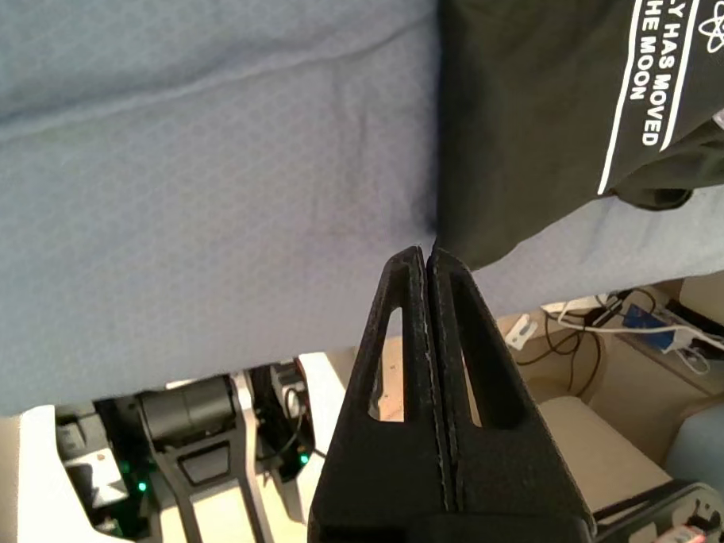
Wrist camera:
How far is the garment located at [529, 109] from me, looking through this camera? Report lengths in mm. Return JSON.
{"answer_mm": 241}
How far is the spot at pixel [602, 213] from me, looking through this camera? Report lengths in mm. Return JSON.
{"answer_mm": 366}
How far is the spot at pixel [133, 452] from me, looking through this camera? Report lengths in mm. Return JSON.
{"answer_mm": 724}
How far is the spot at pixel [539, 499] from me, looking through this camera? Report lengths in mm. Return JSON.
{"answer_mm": 68}
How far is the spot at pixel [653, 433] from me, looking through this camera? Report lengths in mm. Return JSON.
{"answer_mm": 1209}
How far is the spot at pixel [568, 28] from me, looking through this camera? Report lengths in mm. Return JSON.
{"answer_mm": 228}
